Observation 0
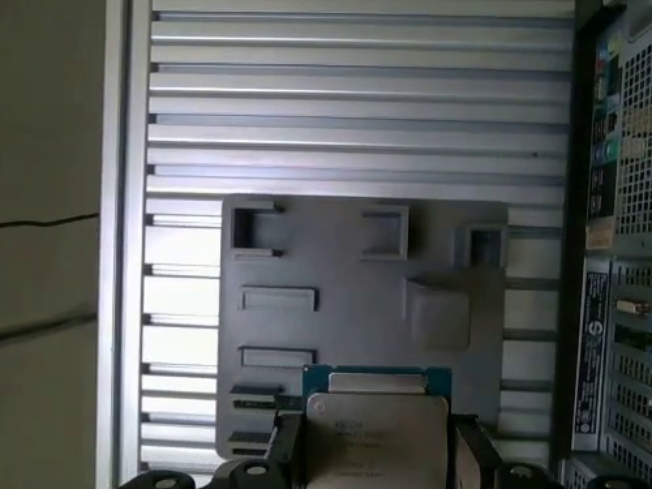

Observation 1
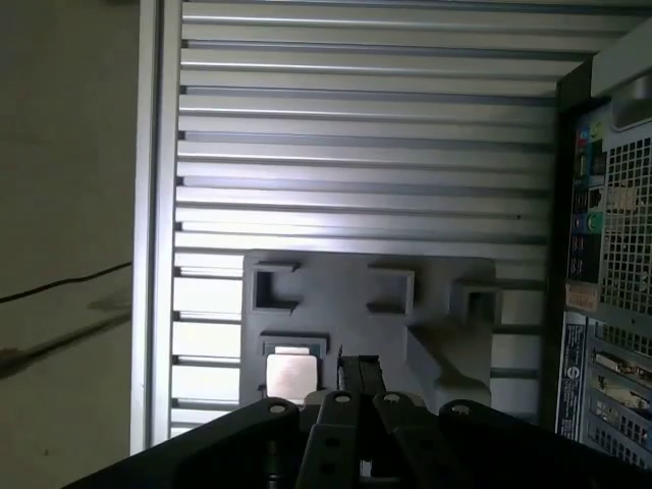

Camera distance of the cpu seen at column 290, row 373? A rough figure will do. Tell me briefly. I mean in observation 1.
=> About 0.33m from the camera.
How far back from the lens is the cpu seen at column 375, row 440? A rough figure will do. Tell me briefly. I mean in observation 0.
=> Somewhere near 0.15m.
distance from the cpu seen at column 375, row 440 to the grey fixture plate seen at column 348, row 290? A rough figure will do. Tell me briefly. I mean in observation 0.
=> Estimated: 0.24m.
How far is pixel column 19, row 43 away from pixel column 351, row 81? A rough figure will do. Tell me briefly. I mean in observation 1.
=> Roughly 1.30m.
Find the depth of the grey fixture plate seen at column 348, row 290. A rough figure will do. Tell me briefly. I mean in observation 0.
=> 0.39m.
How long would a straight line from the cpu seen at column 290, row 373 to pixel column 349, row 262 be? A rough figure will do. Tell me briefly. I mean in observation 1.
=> Somewhere around 0.10m.
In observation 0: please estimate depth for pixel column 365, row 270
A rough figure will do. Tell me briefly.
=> That's 0.39m.
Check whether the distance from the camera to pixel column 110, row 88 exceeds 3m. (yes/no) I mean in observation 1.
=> no
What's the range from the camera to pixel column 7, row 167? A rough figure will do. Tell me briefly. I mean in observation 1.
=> 1.16m, roughly.
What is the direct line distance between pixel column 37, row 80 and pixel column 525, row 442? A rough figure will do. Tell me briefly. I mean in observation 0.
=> It comes to 1.34m.
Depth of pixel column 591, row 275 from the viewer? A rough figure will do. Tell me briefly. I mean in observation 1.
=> 0.30m, roughly.
